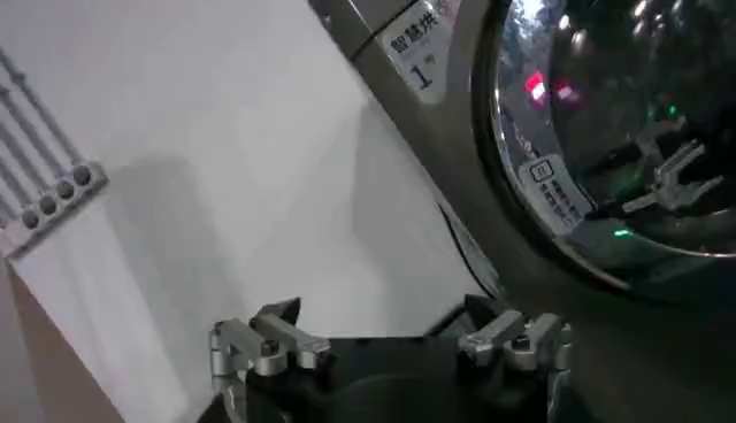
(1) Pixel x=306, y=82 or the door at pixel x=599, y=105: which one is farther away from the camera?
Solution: That would be pixel x=306, y=82.
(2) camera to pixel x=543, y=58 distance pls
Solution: Somewhere near 18.8 inches.
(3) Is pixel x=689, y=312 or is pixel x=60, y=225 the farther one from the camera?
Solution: Looks like pixel x=60, y=225.
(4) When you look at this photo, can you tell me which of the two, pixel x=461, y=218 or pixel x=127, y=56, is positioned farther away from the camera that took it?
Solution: That would be pixel x=127, y=56.
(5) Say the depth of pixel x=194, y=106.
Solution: The depth is 52.5 inches.
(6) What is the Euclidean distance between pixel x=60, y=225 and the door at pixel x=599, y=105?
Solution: Just about 69.1 inches.
